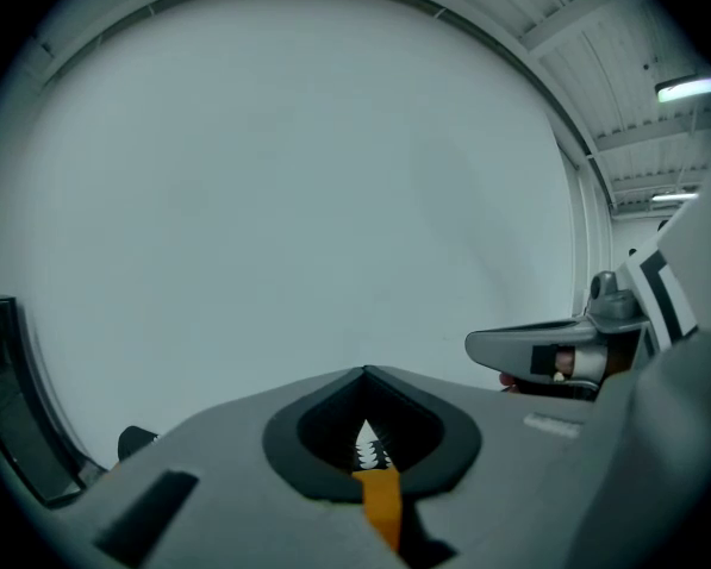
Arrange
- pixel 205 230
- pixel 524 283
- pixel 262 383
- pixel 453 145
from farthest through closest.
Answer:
pixel 524 283
pixel 453 145
pixel 262 383
pixel 205 230

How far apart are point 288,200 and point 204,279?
0.226 m

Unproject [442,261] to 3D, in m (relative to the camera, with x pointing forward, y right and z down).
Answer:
(0.408, 0.211, -0.056)

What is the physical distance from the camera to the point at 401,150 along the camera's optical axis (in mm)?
366

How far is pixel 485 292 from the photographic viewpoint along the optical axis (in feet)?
1.489

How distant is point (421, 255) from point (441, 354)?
0.861 ft

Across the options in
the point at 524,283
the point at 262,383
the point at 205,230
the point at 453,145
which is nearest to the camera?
the point at 205,230

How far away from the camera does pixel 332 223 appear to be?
13.45 inches

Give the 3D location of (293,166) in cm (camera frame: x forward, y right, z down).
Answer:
(31.4, -12.6, -24.0)

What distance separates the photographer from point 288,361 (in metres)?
0.338

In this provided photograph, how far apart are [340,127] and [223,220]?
321 millimetres

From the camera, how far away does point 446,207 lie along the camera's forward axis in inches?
15.86

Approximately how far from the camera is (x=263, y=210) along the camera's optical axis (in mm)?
308

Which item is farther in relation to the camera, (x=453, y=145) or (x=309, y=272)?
(x=453, y=145)

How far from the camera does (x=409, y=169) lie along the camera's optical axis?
0.373 m

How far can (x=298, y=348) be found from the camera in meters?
0.342

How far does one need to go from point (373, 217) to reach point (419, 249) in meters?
0.129

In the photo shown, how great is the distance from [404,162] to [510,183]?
17.96 inches

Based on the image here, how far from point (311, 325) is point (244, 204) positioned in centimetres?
27.3

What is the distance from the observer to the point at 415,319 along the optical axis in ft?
1.311

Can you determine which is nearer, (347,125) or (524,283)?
(347,125)

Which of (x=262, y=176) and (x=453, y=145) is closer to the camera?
(x=262, y=176)

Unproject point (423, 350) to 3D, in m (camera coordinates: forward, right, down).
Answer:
(0.412, 0.166, 0.163)
